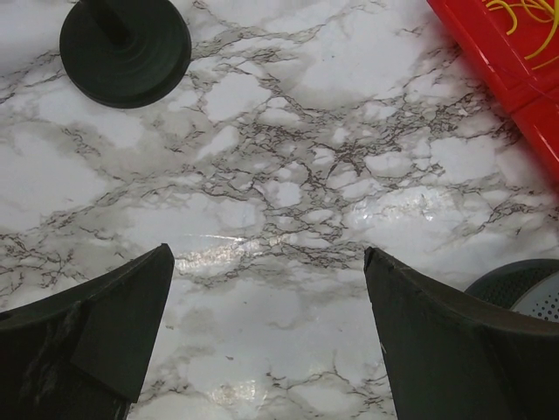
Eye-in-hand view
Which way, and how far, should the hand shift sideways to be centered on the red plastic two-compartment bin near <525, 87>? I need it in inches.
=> Estimate: 7.8 in to the right.
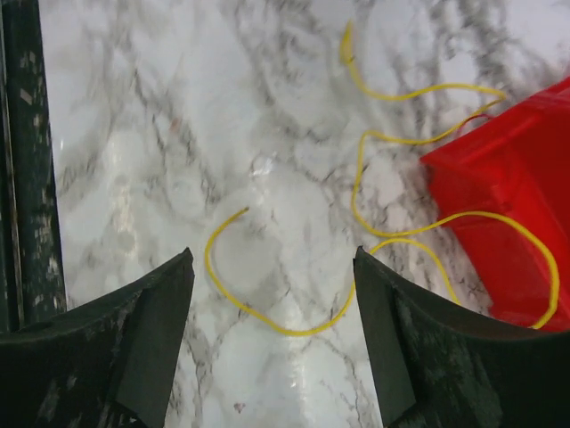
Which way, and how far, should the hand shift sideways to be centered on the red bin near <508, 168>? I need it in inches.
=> Estimate: 8.3 in to the right.
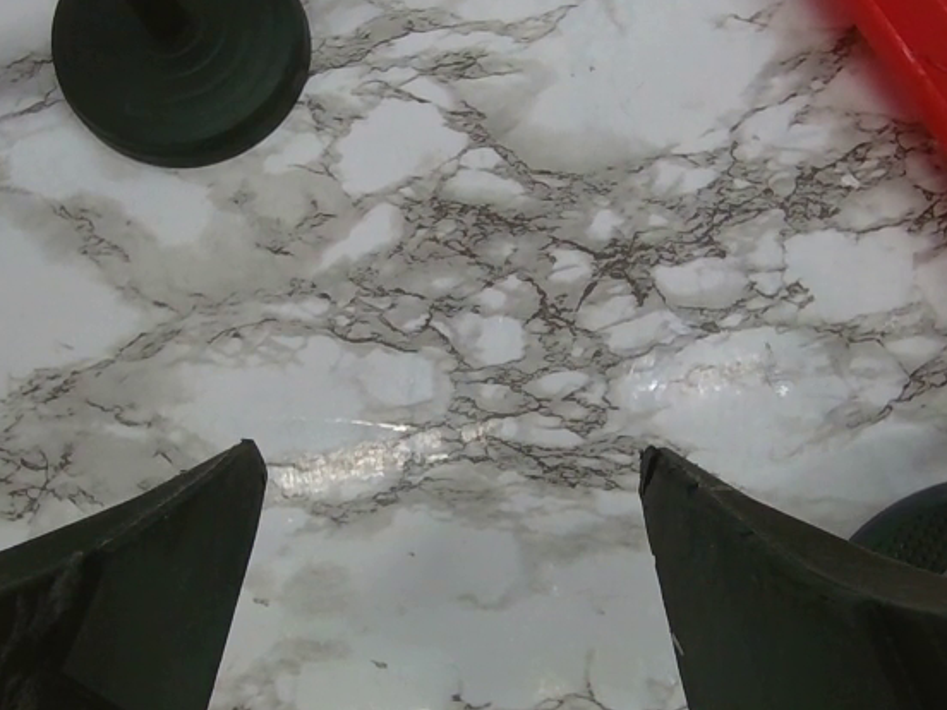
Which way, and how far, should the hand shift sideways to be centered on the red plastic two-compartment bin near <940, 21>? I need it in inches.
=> Estimate: 7.4 in to the right.
